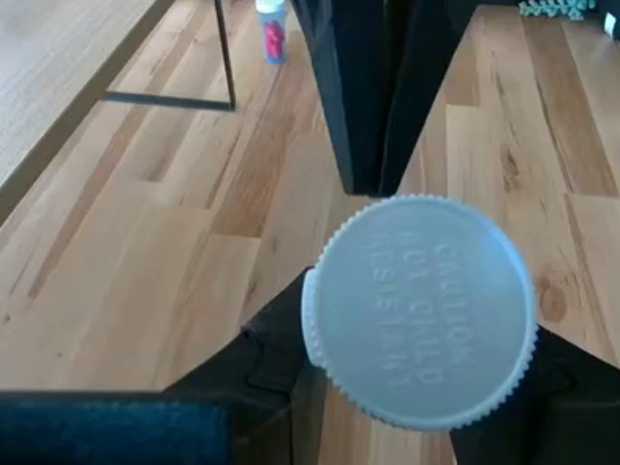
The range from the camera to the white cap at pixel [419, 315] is 6.1 centimetres.
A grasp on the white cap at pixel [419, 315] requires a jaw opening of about 2.7 centimetres.
